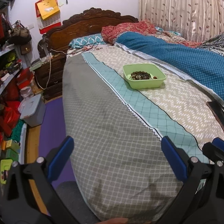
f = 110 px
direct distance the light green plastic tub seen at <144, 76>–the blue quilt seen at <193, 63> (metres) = 0.282
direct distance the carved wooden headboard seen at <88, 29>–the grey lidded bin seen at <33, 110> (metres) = 1.379
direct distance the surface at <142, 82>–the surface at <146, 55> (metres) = 0.428
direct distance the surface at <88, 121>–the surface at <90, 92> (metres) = 0.150
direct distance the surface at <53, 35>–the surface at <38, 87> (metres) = 0.818
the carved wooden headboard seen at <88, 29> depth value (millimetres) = 1251
